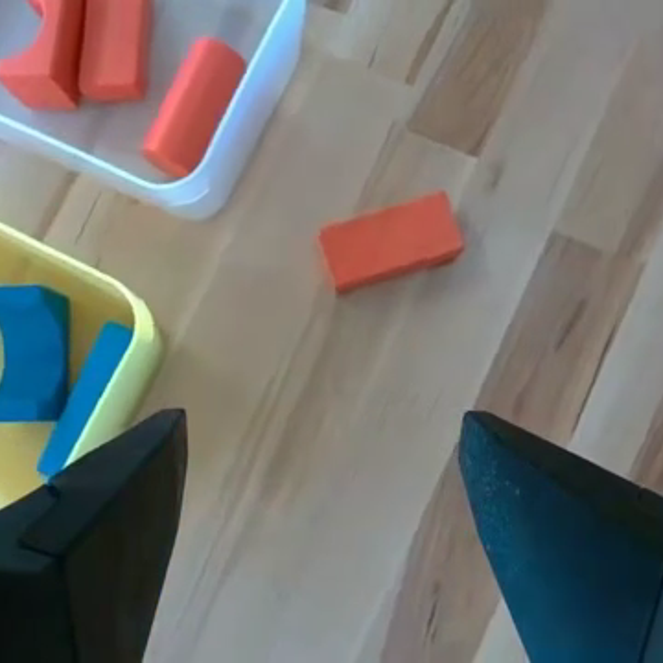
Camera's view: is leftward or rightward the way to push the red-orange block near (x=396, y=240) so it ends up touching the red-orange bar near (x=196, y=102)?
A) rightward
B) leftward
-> B) leftward
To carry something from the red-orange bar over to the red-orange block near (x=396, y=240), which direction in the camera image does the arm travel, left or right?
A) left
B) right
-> B) right
